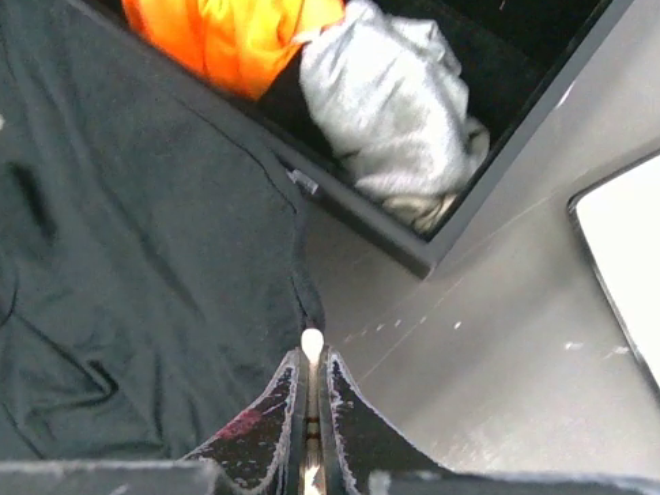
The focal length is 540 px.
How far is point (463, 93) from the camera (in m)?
0.216
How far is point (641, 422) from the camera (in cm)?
23.7
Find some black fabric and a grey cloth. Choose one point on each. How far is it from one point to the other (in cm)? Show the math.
Black fabric: at (140, 226), depth ≈ 23.1 cm
Grey cloth: at (385, 90), depth ≈ 21.4 cm
Gap in the image plane ≈ 11.7 cm
Depth gap = 23.1 - 21.4 = 1.7 cm
Distance = √(gap in the image plane² + depth gap²) = √(11.7² + 1.7²) = 11.8 cm
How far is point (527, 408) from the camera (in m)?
0.243
